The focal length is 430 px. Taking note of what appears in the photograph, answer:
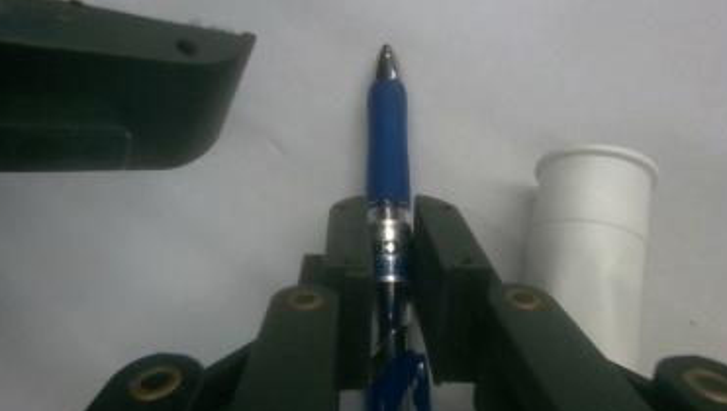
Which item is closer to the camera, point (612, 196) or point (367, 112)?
point (612, 196)

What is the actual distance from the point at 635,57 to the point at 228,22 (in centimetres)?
13.6

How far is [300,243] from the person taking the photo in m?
0.116

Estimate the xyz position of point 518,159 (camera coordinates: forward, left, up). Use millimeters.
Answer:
(125, -45, 13)

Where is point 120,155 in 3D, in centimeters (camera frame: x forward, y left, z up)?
(6.0, 3.5, 0.7)

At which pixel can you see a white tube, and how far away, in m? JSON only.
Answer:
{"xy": [588, 231], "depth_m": 0.092}

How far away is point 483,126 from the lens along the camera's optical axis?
0.129m

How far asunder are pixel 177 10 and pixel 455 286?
0.139 meters

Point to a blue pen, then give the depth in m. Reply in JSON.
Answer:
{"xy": [388, 143], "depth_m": 0.103}

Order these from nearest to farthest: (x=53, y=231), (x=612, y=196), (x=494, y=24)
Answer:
(x=612, y=196), (x=53, y=231), (x=494, y=24)

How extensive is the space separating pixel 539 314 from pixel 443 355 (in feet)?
0.058

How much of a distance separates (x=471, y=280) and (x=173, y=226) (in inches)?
3.37

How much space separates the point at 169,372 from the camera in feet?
0.186

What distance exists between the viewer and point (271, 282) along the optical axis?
112 mm

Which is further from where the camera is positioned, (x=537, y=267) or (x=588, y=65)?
(x=588, y=65)

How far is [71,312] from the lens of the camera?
109 mm

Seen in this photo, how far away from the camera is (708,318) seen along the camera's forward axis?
0.107 m

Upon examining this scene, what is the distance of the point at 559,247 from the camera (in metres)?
0.095

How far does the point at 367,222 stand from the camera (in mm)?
88
